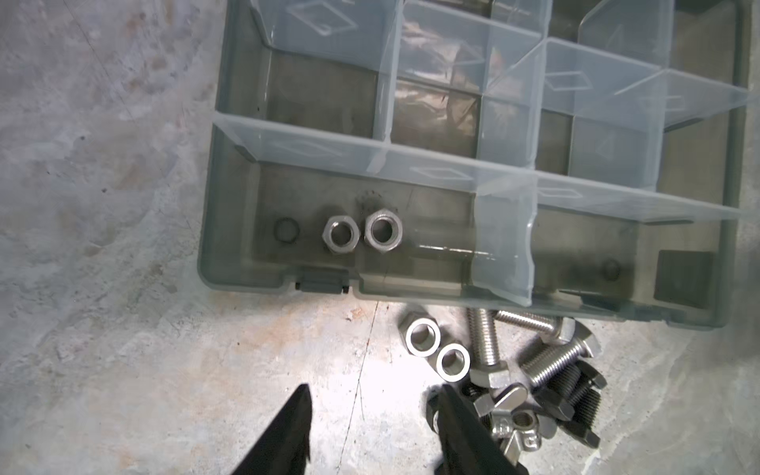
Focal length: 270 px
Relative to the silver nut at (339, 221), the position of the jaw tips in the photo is lower.
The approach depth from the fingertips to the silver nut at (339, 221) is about 3.4 in.
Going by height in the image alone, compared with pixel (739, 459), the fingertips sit higher.
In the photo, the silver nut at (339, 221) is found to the left of the gripper.
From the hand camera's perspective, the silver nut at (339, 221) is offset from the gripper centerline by 1.1 in up.
